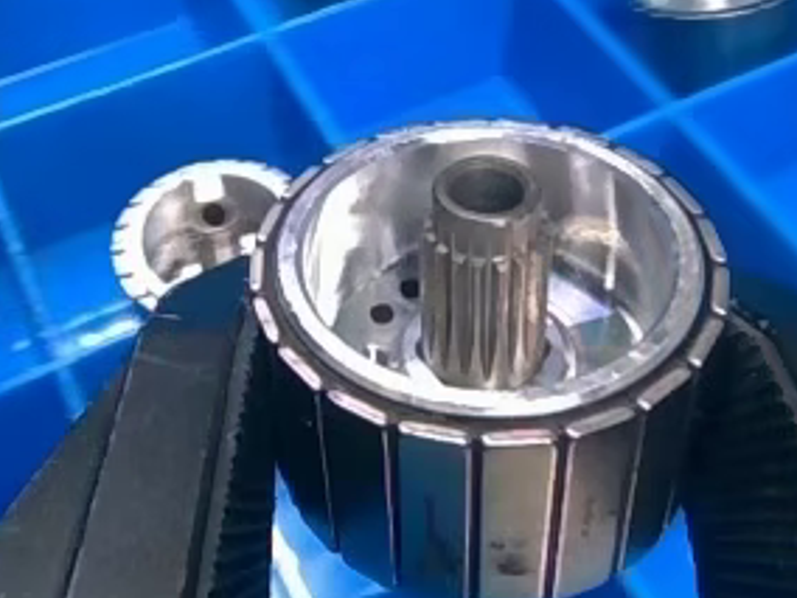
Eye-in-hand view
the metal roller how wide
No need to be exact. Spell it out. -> three centimetres
